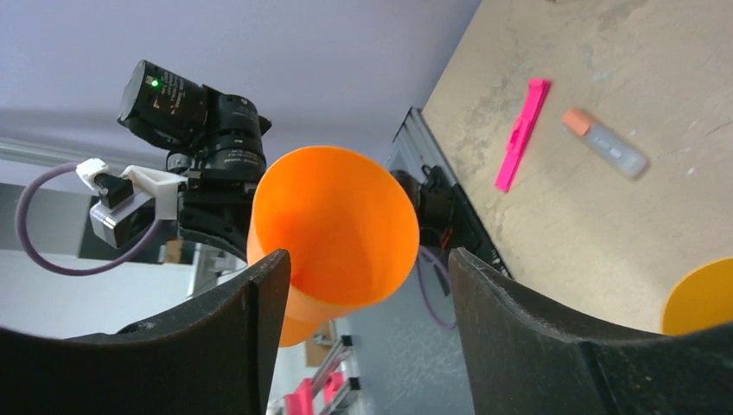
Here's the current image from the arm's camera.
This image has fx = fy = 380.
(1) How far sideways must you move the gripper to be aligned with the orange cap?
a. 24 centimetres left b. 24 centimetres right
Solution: b
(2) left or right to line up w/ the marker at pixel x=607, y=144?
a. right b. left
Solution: a
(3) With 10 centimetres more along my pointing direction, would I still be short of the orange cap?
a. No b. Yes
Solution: b
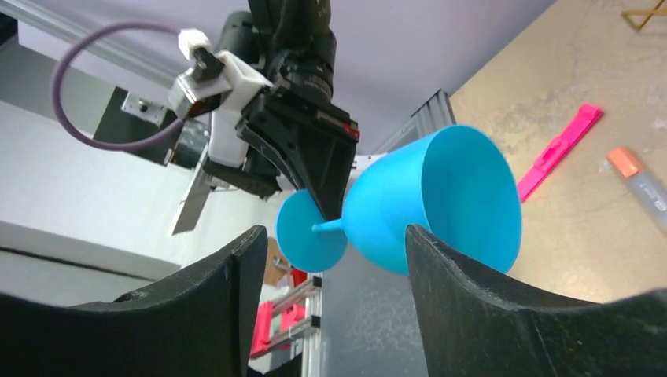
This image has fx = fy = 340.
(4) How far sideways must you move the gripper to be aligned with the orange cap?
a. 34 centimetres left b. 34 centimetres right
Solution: b
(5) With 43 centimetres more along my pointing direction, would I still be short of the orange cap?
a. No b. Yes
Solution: a
